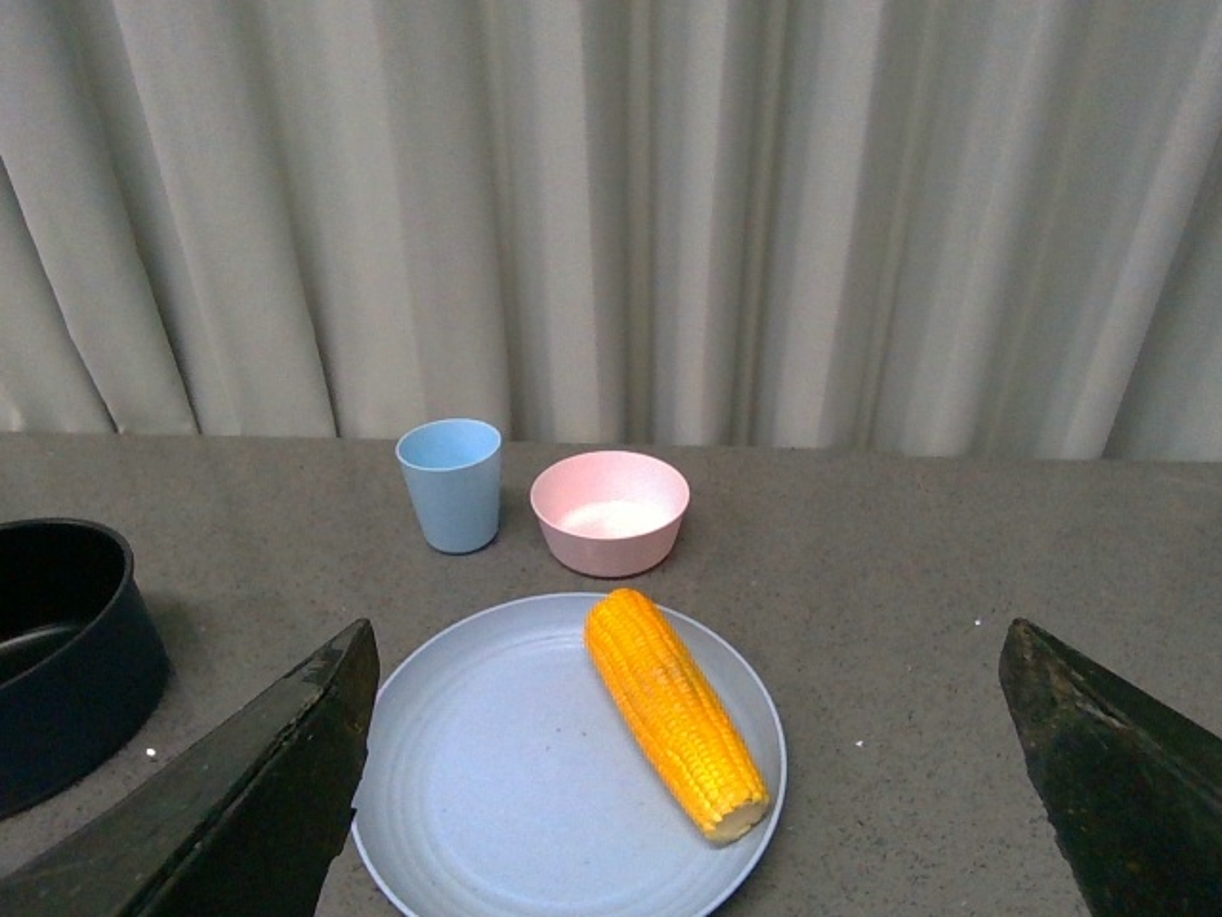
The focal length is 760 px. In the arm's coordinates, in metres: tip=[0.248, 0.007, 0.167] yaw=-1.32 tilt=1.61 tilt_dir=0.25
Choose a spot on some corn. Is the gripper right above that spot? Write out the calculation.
Corn: at (680, 711)
Where the gripper would land: below the picture
Error right in the picture ≈ 0.021 m
Error up in the picture ≈ 0.205 m
Picture right, in the arm's axes = (cos(yaw), sin(yaw)) = (cos(-1.32), sin(-1.32)) = (0.248, -0.969)
Picture up, in the arm's axes = (-sin(yaw), cos(yaw)) = (0.969, 0.248)
Move = error right × picture right + error up × picture up = 0.021 × (0.248, -0.969) + 0.205 × (0.969, 0.248) = (0.204, 0.030) m
New position = tip + move = (0.248, 0.007) + (0.204, 0.030) = (0.452, 0.037) m
Distance to move = √(0.204² + 0.030²) = 0.206 m
Lined up (within 0.02 m)? 0.206 ≥ 0.02, so no
